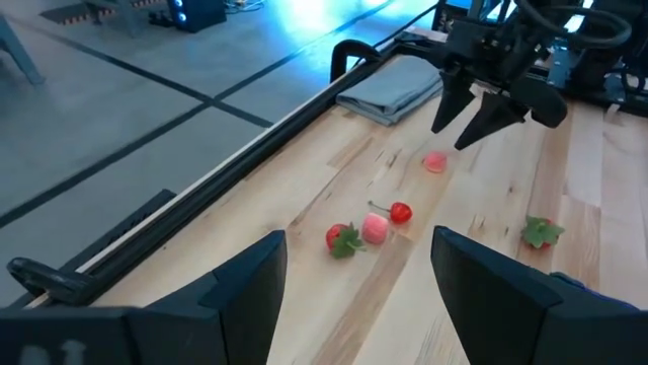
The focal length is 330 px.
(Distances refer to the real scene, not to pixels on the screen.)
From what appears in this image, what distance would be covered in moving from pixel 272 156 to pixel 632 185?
48.9cm

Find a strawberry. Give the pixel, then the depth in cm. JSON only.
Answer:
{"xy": [342, 240], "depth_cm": 32.8}

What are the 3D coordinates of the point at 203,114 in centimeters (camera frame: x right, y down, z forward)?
(-78.9, -45.6, 207.8)

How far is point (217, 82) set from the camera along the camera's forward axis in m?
2.381

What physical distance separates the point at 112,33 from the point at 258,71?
1.622 m

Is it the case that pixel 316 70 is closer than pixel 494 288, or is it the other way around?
pixel 494 288

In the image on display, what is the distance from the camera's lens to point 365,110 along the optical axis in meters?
0.539

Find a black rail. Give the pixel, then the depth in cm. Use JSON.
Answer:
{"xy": [303, 112], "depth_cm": 51.7}

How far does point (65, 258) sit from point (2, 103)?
1.563 meters

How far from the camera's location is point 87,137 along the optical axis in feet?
6.143

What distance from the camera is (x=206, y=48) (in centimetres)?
283.5

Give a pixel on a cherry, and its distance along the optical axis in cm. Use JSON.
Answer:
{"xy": [401, 212], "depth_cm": 36.8}

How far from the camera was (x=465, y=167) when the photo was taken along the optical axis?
0.454m

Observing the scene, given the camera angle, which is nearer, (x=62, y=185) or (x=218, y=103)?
(x=62, y=185)

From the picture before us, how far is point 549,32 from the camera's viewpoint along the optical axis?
341 mm

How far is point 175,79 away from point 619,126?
2549 mm

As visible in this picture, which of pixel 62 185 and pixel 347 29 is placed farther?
pixel 347 29

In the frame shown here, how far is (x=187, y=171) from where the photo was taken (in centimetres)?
166.5

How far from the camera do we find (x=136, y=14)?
3.154 m

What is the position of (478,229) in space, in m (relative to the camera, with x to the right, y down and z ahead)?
(0.173, 0.050, 0.375)
